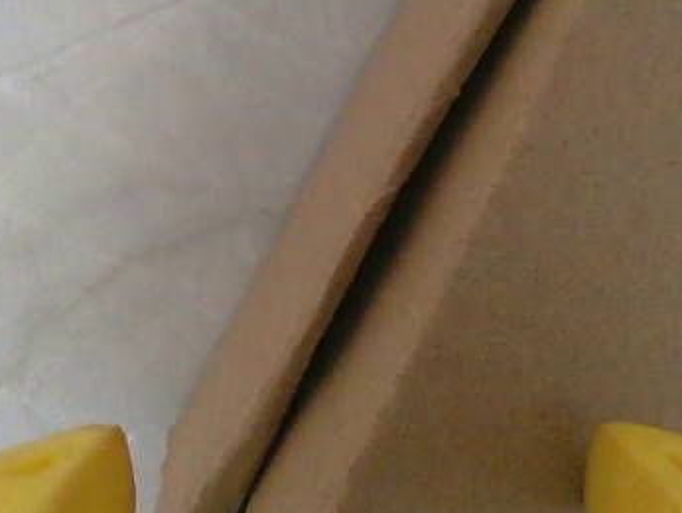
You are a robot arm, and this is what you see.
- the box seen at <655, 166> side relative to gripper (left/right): right
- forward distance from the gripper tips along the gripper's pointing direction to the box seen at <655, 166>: 19 mm
